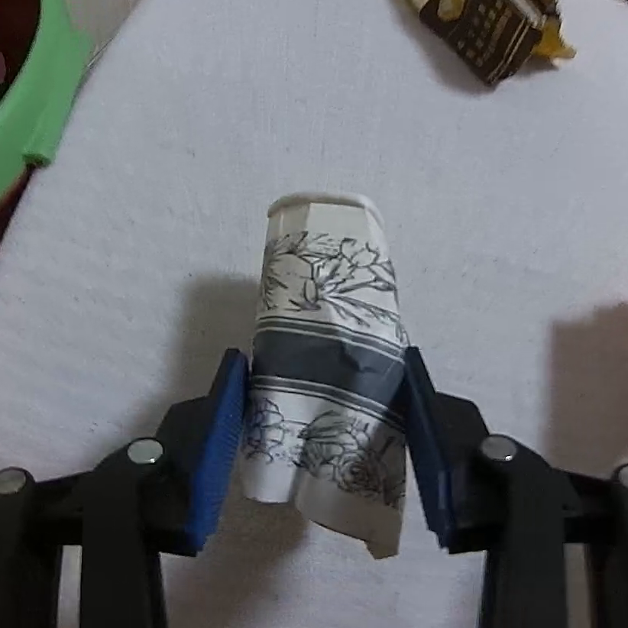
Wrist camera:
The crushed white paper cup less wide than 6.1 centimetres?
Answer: Yes.
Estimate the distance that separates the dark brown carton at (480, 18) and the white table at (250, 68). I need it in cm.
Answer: Around 12.9 centimetres.
